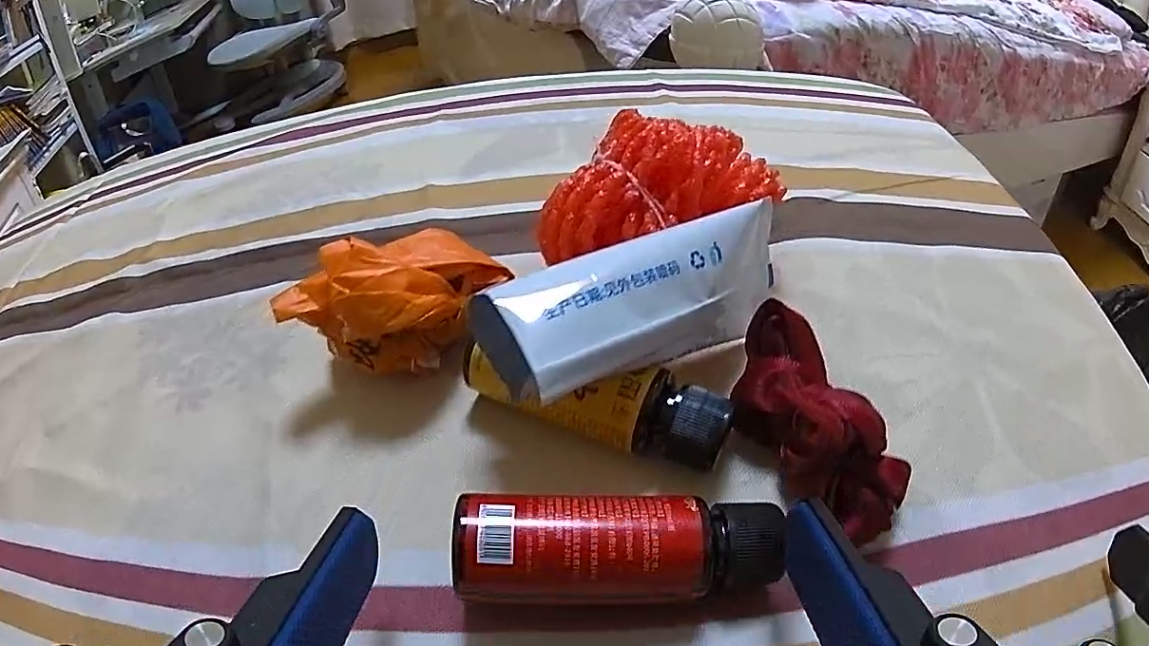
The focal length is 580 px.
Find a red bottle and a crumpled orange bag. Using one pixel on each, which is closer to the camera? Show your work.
Red bottle: pixel (600, 546), depth ≈ 11.3 cm
Crumpled orange bag: pixel (391, 302), depth ≈ 14.8 cm
Comparison: 11.3 < 14.8
Closer to the camera: red bottle
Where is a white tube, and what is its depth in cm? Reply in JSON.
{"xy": [628, 312], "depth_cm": 12.8}
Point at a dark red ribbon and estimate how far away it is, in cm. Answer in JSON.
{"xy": [818, 426], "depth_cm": 12.6}
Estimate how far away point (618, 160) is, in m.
0.165
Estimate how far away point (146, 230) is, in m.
0.262
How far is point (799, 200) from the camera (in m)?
0.229
